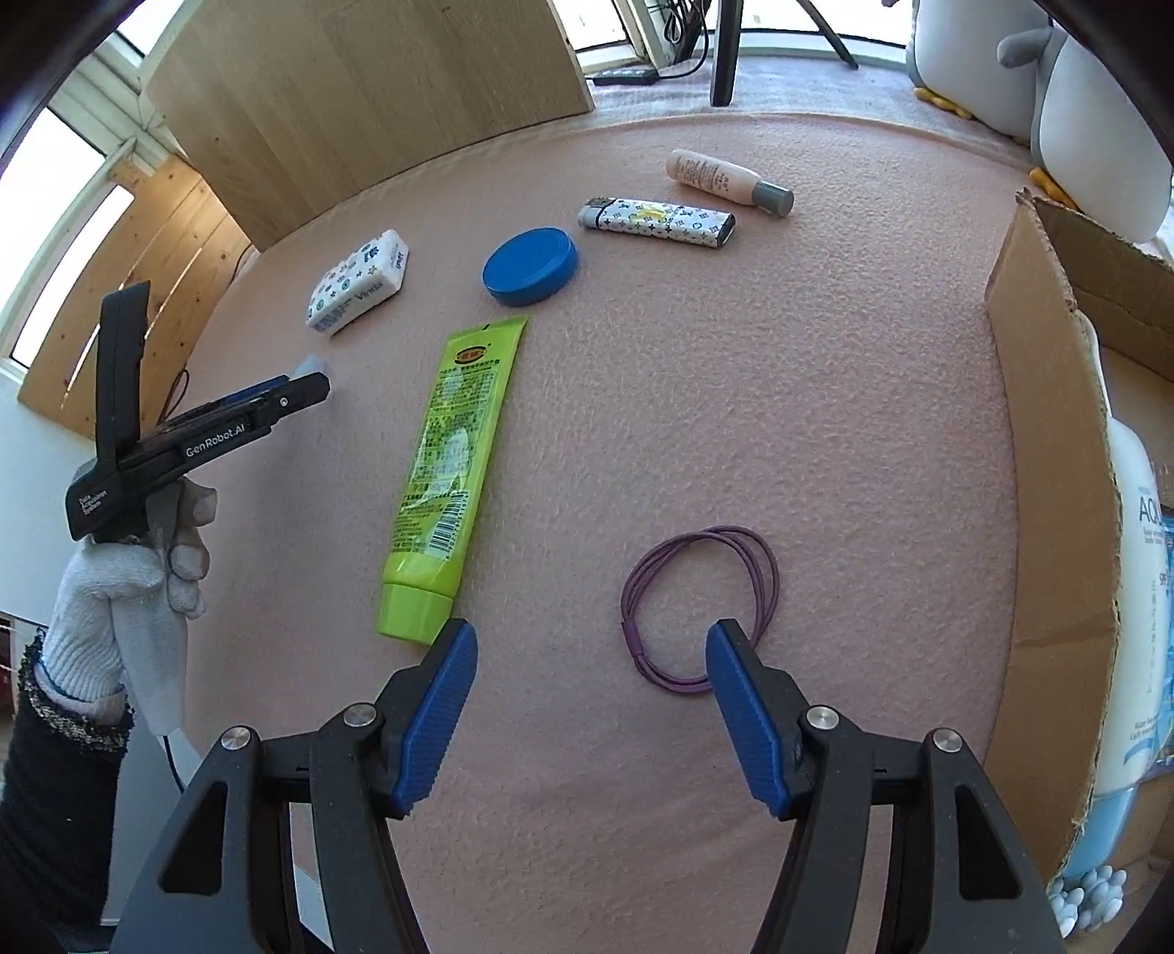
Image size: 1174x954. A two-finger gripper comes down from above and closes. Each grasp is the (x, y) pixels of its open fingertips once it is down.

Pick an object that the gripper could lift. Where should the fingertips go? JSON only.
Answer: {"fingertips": [[475, 306], [591, 238]]}

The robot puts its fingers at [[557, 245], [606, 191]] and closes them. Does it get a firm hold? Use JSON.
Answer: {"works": false, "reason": "blocked"}

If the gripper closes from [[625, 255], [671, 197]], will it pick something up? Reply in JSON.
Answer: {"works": true}

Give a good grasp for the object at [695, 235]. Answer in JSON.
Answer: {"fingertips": [[633, 250], [670, 203]]}

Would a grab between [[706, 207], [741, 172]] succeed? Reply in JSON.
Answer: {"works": true}

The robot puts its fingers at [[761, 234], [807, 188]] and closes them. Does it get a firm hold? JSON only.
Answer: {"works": true}

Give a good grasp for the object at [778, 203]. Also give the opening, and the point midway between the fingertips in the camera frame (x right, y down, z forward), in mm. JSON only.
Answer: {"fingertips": [[688, 213], [743, 164]], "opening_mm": 59, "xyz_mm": [69, -172, 190]}

